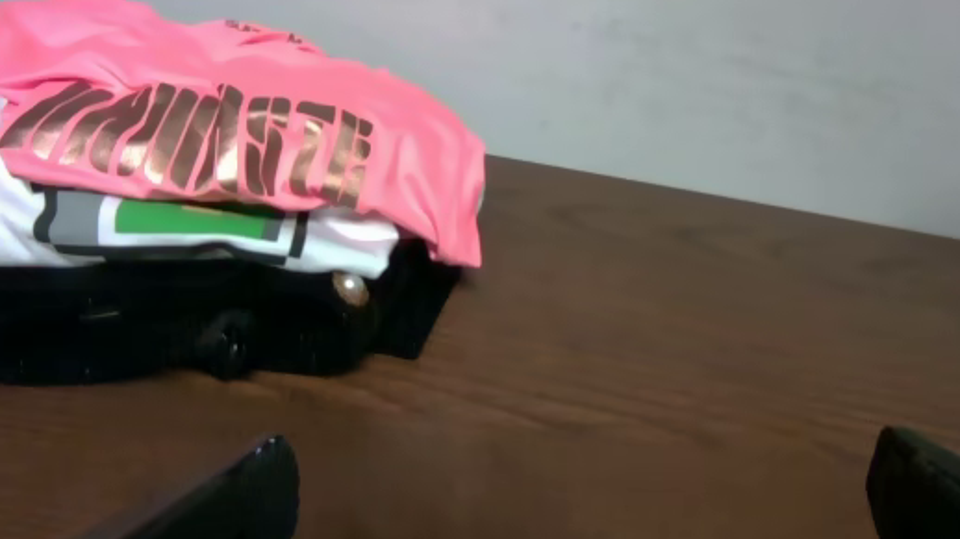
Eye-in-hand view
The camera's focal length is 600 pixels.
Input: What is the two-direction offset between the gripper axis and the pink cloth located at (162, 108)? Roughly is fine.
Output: Roughly 20 cm to the left and 1 cm up.
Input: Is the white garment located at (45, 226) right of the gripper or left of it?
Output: My answer: left.
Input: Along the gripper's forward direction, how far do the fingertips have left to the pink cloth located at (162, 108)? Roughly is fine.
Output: 22 cm more.
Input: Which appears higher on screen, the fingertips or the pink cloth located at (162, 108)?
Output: The pink cloth located at (162, 108) is higher in the photo.
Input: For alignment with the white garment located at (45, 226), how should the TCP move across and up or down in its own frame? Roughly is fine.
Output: The sideways and vertical offset from the gripper's axis to the white garment located at (45, 226) is 23 cm to the left and 4 cm down.
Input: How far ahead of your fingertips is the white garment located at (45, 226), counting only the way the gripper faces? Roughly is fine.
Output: It's 17 cm.
